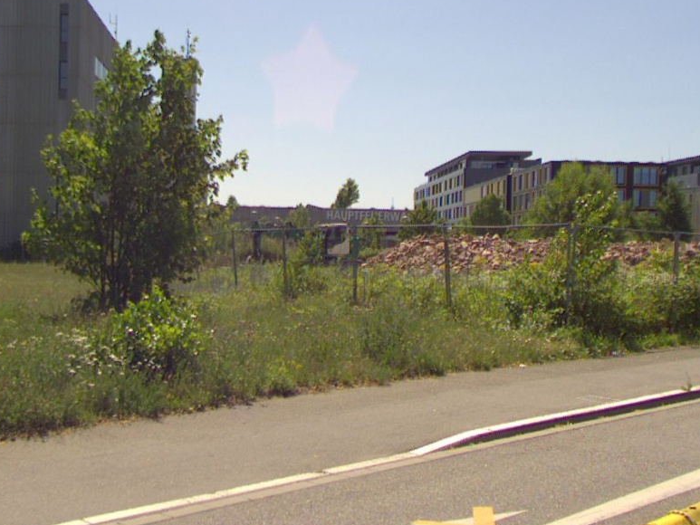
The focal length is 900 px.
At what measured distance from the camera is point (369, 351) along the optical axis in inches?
436

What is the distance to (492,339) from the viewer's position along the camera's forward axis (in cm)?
1318

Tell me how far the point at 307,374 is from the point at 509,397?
2.12 metres

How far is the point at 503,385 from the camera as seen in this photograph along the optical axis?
10547 mm

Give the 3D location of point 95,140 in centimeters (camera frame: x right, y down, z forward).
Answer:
(-474, -219, 1626)

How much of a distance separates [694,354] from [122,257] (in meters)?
9.63

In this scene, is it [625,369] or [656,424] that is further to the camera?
[625,369]

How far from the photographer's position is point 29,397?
23.9 ft

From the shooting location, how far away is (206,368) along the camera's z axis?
356 inches

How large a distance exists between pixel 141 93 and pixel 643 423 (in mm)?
10582

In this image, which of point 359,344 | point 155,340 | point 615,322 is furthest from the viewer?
point 615,322

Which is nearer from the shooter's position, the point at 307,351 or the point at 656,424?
the point at 656,424

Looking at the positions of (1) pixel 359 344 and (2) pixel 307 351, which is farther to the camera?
(1) pixel 359 344

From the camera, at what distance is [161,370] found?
8.61 m

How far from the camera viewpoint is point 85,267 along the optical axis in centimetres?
1539

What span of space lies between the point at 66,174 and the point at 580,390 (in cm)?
1038

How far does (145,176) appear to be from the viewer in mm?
16248

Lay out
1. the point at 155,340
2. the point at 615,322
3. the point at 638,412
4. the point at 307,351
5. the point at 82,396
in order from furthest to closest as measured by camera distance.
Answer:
the point at 615,322, the point at 307,351, the point at 638,412, the point at 155,340, the point at 82,396

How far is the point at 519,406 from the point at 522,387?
1.43 m

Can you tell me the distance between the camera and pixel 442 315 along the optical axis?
17.2 m

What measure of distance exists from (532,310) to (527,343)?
2.45m

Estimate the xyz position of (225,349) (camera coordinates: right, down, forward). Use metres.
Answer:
(-1.41, 0.94, 9.97)

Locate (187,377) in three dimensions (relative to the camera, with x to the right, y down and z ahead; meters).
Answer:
(-1.58, 1.08, 8.60)
